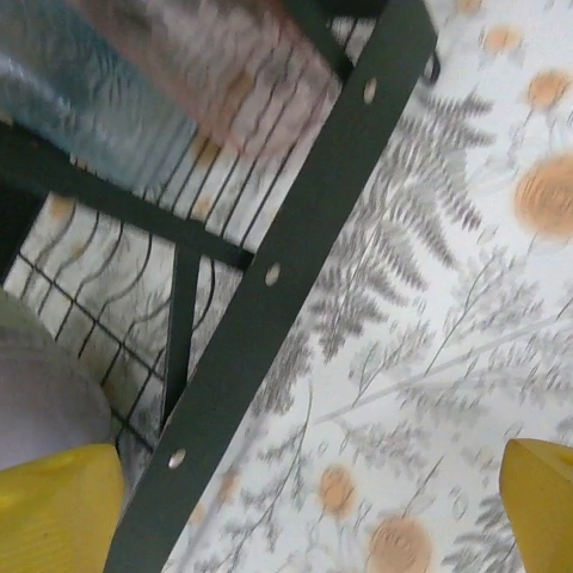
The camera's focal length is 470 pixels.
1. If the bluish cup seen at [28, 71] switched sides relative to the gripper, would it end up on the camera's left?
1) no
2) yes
1) no
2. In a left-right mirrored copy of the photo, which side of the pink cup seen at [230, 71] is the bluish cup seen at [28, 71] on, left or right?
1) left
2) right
2) right
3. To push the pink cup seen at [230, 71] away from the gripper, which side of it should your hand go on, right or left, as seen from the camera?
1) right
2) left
1) right
